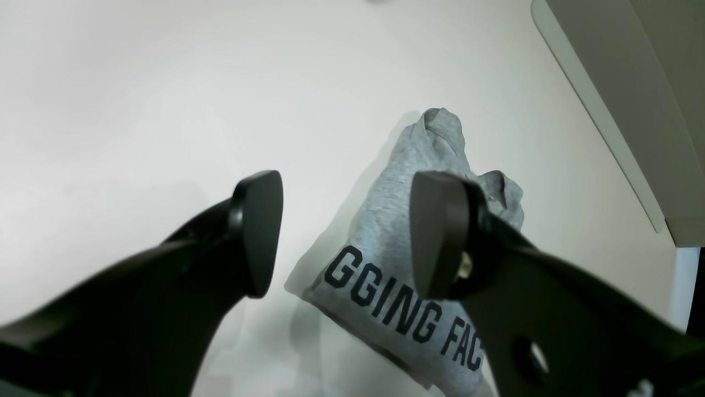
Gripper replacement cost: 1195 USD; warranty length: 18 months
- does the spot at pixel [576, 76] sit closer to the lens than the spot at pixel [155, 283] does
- No.
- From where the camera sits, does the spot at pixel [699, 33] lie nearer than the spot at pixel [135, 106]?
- No.
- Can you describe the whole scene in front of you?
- A crumpled grey piece of fabric with dark printed letters lies on a white surface. Two black gripper fingers reach in from the bottom of the view, partly covering the fabric. A grey, flat-sided object sits in the upper right corner.
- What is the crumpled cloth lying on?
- A plain white surface
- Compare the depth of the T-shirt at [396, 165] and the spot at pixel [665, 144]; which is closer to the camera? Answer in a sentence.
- It looks like the T-shirt at [396, 165] is nearer.
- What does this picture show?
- Two black gripper fingers are held over a crumpled grey garment with dark lettering on a white surface.
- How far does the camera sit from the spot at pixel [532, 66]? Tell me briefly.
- 0.426m from the camera.
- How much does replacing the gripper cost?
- 1195 USD
